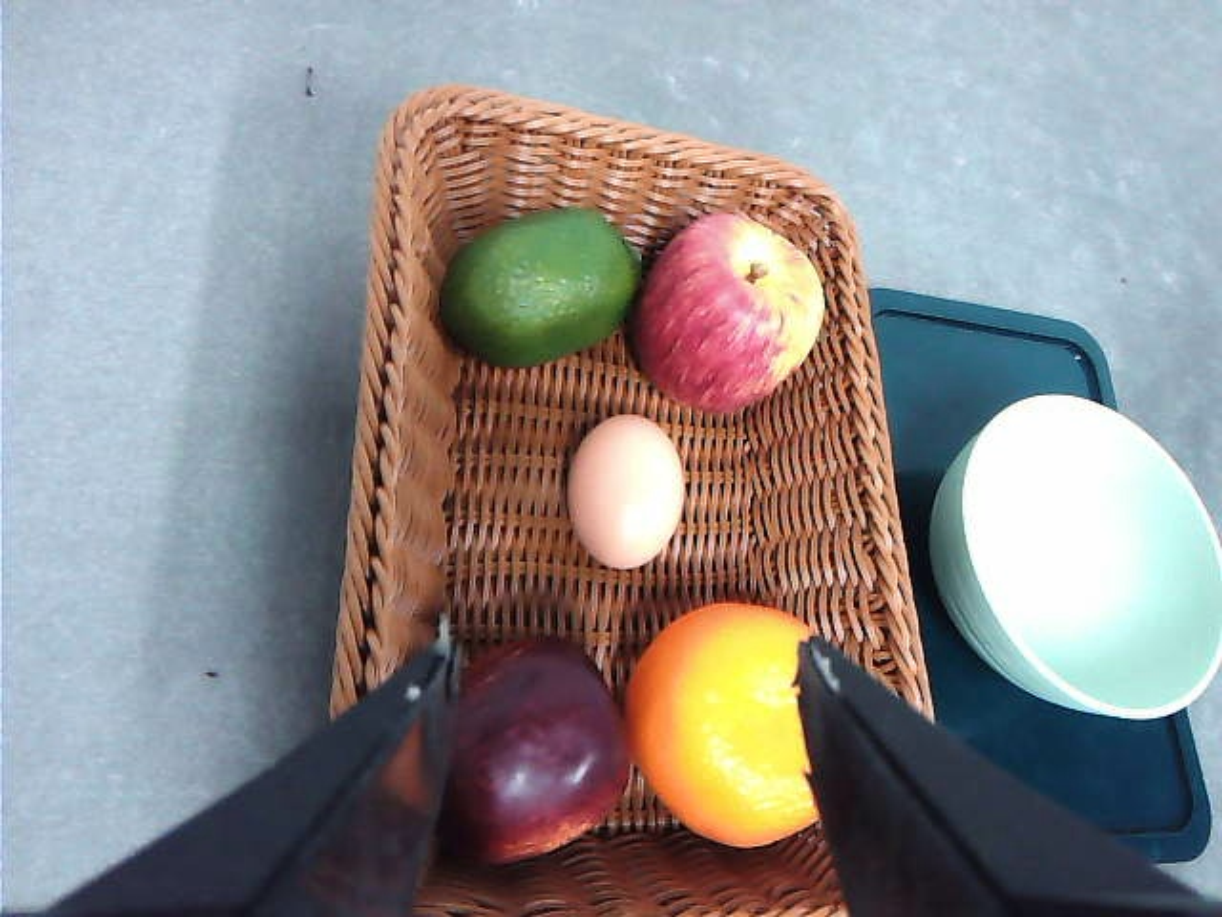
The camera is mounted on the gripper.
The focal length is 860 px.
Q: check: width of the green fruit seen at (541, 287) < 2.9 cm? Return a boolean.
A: false
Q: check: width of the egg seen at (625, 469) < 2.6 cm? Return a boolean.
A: false
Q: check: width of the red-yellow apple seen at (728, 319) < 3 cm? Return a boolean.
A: false
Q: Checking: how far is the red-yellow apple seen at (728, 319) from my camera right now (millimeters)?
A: about 317 mm
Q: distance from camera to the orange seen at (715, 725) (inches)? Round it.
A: about 11 in
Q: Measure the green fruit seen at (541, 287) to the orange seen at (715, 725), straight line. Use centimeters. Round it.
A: about 16 cm
